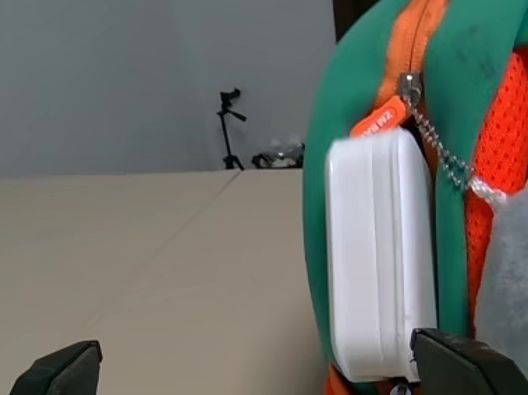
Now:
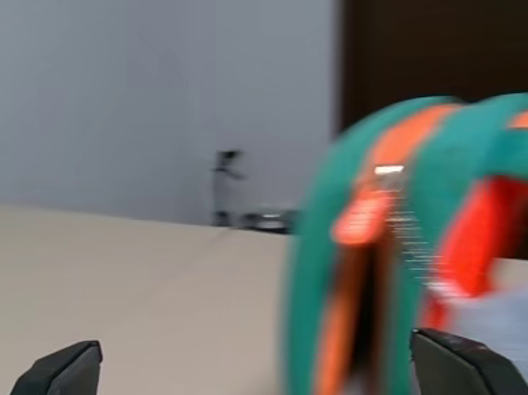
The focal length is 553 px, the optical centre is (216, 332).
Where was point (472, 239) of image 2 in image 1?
[507, 126]
